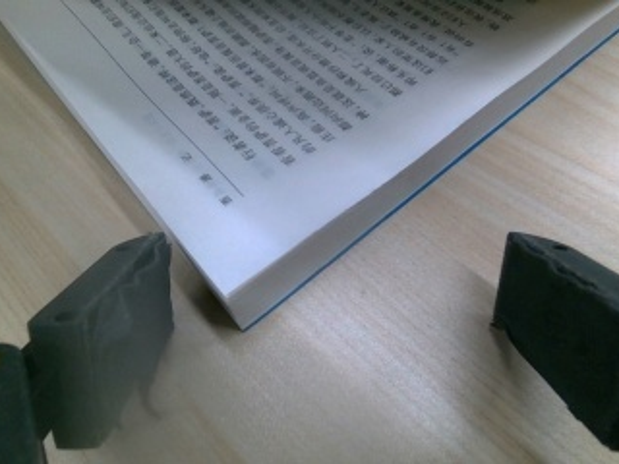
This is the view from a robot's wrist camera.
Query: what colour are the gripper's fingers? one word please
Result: black
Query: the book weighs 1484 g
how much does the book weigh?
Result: the book weighs 1484 g.
Query: How far off is point (196, 254) from whoever took this picture, in centimetres? Answer in a sentence.
Result: That's 9.8 centimeters.
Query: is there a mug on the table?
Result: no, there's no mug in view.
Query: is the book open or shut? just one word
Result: open
Query: Along the viewing direction, how far away is the printed white page at pixel (293, 95), in centimetres? Tell me briefly.
Result: Roughly 12.7 centimeters from the viewpoint.
